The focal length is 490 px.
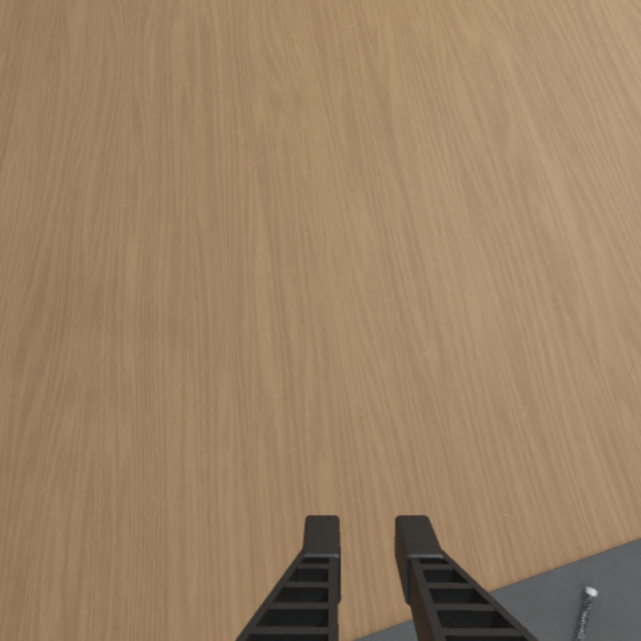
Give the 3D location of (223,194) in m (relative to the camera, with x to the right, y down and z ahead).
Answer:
(-0.085, -0.111, 0.431)

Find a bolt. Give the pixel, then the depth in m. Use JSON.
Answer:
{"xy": [586, 612], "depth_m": 0.269}

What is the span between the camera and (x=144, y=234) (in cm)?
43.0

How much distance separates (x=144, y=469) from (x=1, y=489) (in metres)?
0.113

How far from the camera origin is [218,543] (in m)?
0.324

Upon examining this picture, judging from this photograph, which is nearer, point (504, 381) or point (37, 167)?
point (504, 381)

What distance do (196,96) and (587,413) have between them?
1.432 feet

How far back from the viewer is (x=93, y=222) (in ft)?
1.460

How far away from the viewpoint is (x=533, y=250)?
0.361 meters

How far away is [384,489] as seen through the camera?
0.318 m

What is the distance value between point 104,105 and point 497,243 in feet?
1.337

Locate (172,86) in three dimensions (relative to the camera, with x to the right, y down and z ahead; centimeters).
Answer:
(-14.8, -23.4, 49.3)

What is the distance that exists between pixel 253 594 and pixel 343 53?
1.506 feet

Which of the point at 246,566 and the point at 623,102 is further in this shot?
the point at 623,102

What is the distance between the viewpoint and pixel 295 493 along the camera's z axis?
0.327 m

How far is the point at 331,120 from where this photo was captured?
0.440 m

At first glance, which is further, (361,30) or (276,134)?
(361,30)

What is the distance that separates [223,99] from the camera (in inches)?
18.64
